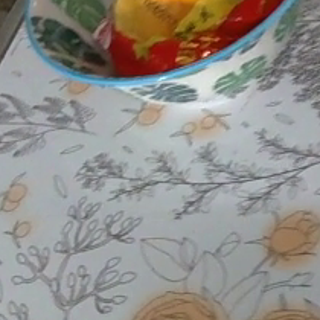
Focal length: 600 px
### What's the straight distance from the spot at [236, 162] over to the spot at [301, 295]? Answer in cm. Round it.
They're about 6 cm apart.

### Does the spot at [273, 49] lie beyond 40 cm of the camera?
no

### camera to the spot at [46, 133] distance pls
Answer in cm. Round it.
Maybe 30 cm.

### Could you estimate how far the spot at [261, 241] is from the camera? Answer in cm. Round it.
22 cm from the camera.

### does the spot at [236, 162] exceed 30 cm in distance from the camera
no

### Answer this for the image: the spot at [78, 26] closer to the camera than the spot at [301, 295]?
no

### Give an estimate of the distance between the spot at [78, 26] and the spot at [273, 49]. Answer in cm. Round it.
Roughly 9 cm.

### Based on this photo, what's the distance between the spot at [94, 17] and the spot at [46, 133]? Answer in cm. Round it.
roughly 6 cm

